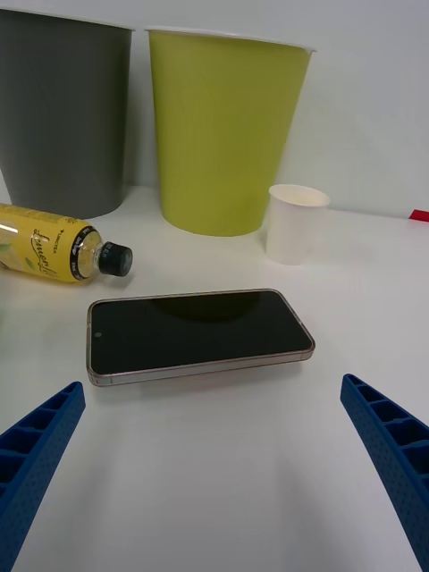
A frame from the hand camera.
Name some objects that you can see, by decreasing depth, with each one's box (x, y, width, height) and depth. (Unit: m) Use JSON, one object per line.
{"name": "white paper cup", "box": [266, 184, 65, 81], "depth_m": 0.391}
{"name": "green trash bin", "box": [148, 28, 165, 208], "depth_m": 0.383}
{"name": "dark gray trash bin", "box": [0, 9, 132, 209], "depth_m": 0.382}
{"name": "yellow lemonade bottle", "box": [0, 204, 132, 78], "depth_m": 0.319}
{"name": "black smartphone", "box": [87, 290, 228, 96], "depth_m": 0.248}

